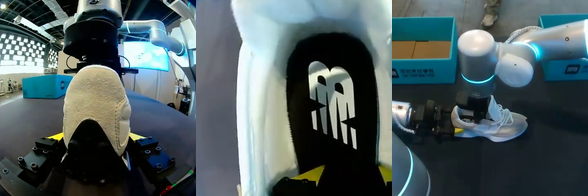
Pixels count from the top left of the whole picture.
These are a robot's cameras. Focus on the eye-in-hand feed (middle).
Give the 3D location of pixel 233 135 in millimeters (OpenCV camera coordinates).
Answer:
(-80, 43, 176)

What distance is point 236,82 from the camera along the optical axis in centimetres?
17.8

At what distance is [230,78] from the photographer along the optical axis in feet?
0.60

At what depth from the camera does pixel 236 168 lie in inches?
6.86

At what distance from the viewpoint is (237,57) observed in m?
0.18

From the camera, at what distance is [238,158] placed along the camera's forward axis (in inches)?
6.81

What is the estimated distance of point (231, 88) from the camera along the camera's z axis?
7.11 inches

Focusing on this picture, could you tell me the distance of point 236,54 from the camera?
0.602 feet

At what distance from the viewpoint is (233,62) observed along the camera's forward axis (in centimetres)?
18.3
